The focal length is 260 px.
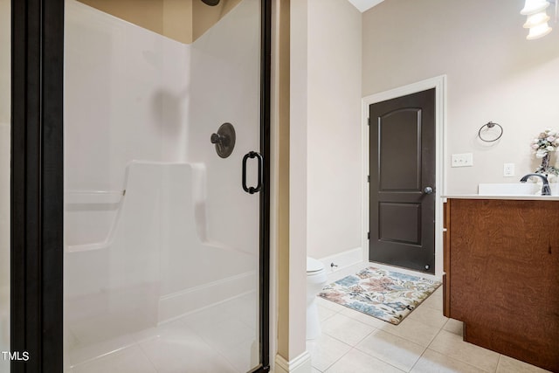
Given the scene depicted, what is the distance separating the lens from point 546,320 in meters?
1.22

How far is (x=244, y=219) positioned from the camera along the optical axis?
4.02ft

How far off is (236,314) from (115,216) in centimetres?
92

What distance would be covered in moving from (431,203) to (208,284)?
88.8 inches

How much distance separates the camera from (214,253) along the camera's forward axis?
4.54 feet

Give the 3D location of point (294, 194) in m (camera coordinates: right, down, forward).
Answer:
(0.07, 0.03, 1.13)

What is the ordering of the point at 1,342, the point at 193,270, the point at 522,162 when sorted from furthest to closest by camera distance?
the point at 522,162 → the point at 193,270 → the point at 1,342

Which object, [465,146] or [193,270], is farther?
[465,146]

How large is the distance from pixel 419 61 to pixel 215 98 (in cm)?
233

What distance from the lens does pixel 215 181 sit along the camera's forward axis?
140 centimetres

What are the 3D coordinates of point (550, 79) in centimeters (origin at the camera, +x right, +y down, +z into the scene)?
(208, -82, 197)

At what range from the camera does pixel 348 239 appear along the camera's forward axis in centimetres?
282

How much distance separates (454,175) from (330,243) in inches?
52.5

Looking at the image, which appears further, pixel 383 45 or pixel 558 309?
pixel 383 45

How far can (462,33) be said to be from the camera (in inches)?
94.5

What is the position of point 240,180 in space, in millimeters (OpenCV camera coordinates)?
(-186, -29, 1223)

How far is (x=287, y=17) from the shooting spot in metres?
1.13

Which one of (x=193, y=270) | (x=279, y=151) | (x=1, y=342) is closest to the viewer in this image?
(x=1, y=342)

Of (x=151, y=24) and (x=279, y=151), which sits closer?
(x=279, y=151)

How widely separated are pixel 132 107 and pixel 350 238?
2372 millimetres

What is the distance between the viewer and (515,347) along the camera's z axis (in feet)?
4.34

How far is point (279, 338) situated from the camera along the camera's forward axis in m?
1.15

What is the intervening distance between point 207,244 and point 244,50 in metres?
1.04
